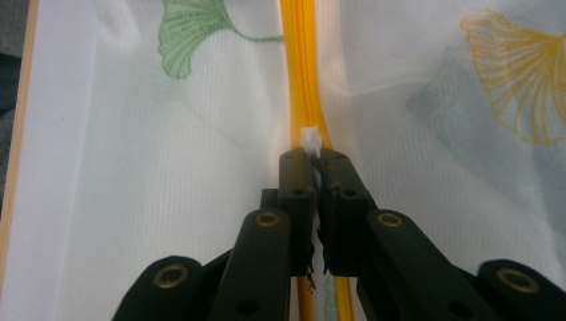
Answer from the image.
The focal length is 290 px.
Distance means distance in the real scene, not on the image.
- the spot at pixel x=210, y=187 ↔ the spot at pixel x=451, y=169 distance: 10 cm
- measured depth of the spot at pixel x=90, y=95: 12 cm
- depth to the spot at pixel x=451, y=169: 12 cm
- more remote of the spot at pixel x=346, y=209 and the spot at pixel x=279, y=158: the spot at pixel x=279, y=158
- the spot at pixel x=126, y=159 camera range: 11 cm
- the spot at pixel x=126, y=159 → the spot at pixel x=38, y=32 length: 7 cm
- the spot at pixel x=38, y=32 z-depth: 13 cm
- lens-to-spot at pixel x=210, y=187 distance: 11 cm
